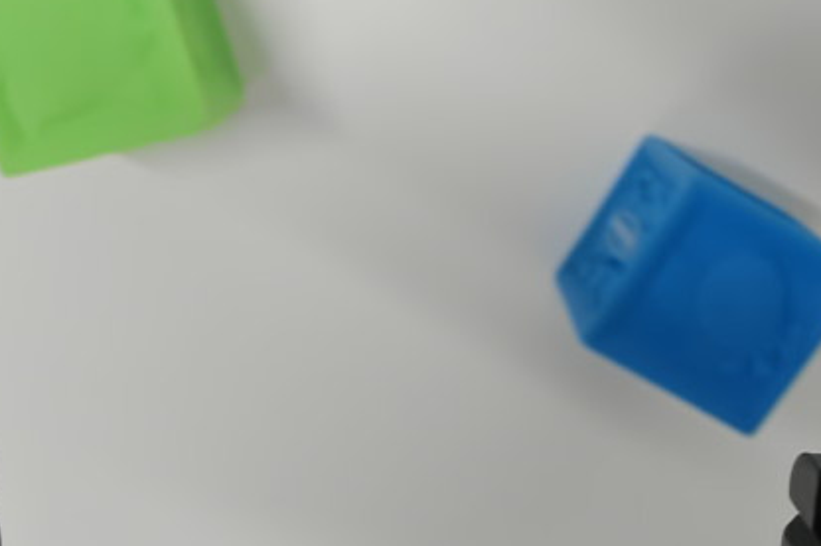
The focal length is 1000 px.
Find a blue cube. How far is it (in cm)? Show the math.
Location: (693, 282)
Edges: (594, 219), (808, 358)
Apparent size = √((808 - 594)² + (358 - 219)²) = 255 px
Real size ≈ 7.0 cm
Depth = focal length · real size / apparent size = 1000 · 7.0 / 255 = 27.5 cm
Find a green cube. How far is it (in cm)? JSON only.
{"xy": [83, 20], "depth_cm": 23.9}
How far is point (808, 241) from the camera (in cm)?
25.6
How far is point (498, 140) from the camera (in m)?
0.298
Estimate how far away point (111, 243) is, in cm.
30.6
